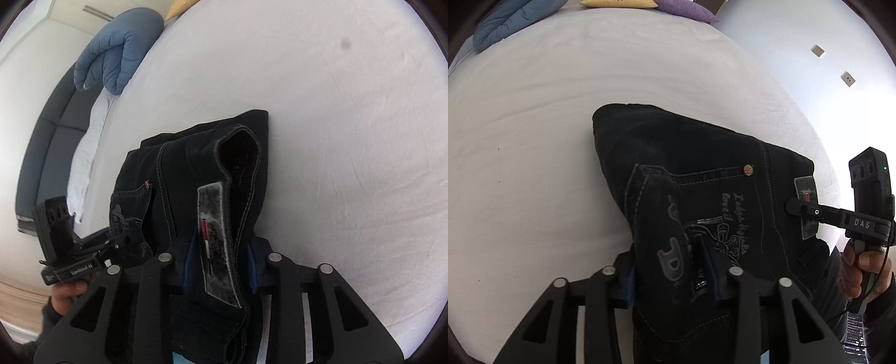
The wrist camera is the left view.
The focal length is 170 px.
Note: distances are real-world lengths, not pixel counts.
A straight line from the point at (279, 267) to the point at (76, 189) would be 123 centimeters long.
The picture puts the point at (316, 306) at a depth of 5 centimeters.
The point at (279, 267) lies at roughly 7 centimeters from the camera.
Measured from the camera, the point at (110, 271) is 6 centimeters away.
The distance from the camera to the point at (259, 281) is 7 centimeters.
